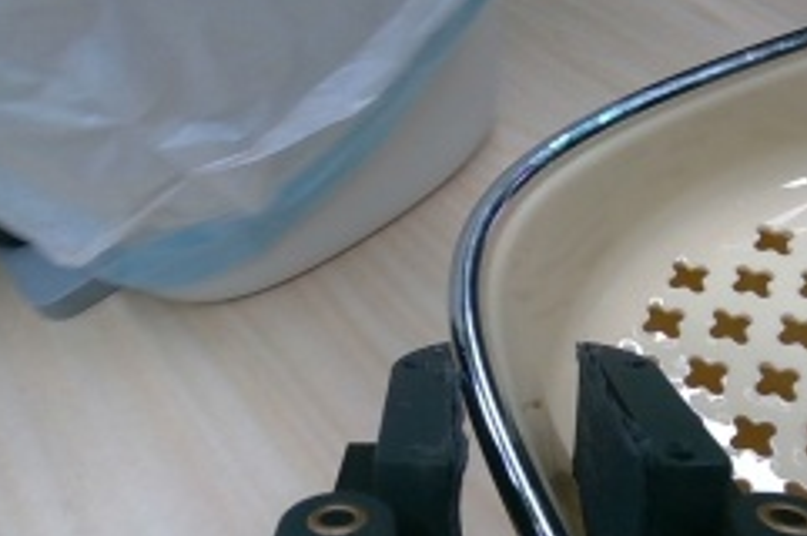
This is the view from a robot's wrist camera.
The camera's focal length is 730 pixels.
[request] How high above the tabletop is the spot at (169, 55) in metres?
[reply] 0.111
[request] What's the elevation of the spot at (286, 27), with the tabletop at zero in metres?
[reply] 0.108
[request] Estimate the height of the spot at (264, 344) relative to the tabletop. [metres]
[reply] 0.000
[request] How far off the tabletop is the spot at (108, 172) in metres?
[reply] 0.084
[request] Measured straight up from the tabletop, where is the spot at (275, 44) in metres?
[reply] 0.105
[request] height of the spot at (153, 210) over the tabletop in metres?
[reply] 0.066
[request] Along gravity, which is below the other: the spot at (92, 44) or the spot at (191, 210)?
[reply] spot at (191, 210)
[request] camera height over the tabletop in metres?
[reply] 0.208
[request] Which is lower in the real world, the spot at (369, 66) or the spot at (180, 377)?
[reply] spot at (180, 377)
